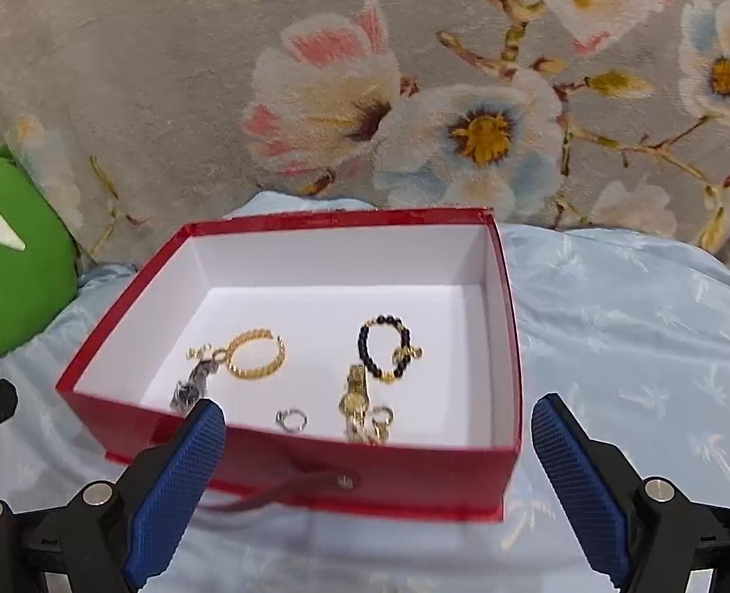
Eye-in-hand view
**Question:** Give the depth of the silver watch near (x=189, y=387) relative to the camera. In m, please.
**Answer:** 0.357

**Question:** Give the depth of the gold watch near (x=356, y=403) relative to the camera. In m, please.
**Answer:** 0.330

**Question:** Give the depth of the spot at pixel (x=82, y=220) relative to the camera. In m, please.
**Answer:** 0.521

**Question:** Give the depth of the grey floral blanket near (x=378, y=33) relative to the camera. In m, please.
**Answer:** 0.354

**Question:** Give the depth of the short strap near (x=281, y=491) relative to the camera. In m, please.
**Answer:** 0.232

